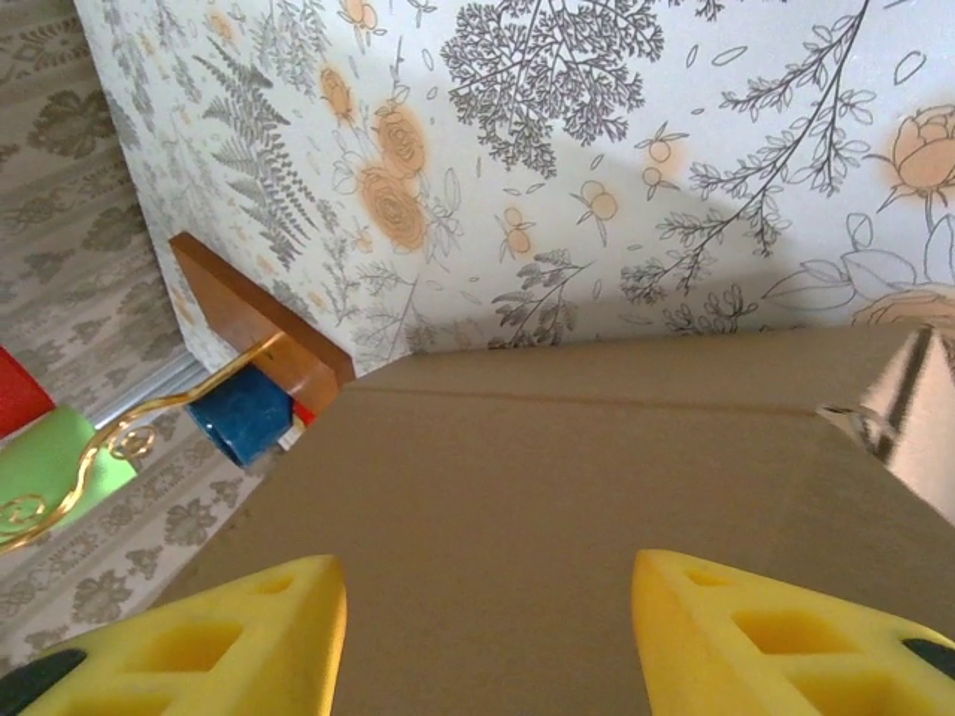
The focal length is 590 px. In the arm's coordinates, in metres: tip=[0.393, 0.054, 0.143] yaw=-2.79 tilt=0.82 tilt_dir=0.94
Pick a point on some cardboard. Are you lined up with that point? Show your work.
Cardboard: at (485, 491)
Where the gripper would land, going straight down: (800, 211)
Gap right in the picture ~ -0.035 m
Gap up in the picture ~ -0.070 m
Picture right, in the arm's axes = (cos(yaw), sin(yaw)) = (cos(-2.79), sin(-2.79)) = (-0.939, -0.344)
Picture up, in the arm's axes = (-sin(yaw), cos(yaw)) = (0.344, -0.939)
Move = gap right * picture right + gap up * picture up = -0.035 * (-0.939, -0.344) + (-0.070) * (0.344, -0.939) = (0.009, 0.078) m
Goal = tip + move = (0.393, 0.054) + (0.009, 0.078) = (0.402, 0.132) m
Length of the move = sqrt(0.009**2 + 0.078**2) = 0.079 m
Lined up (within 0.02 m)? 0.079 >= 0.02, so no
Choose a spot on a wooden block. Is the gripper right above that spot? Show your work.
Wooden block: at (306, 364)
Where the gripper would land, going straight down: (800, 211)
Gap right in the picture ~ -0.284 m
Gap up in the picture ~ -0.257 m
Picture right, in the arm's axes = (cos(yaw), sin(yaw)) = (cos(-2.79), sin(-2.79)) = (-0.939, -0.344)
Picture up, in the arm's axes = (-sin(yaw), cos(yaw)) = (0.344, -0.939)
Move = gap right * picture right + gap up * picture up = -0.284 * (-0.939, -0.344) + (-0.257) * (0.344, -0.939) = (0.178, 0.339) m
Goal = tip + move = (0.393, 0.054) + (0.178, 0.339) = (0.571, 0.393) m
Length of the move = sqrt(0.178**2 + 0.339**2) = 0.383 m
Lined up (within 0.02 m)? 0.383 >= 0.02, so no
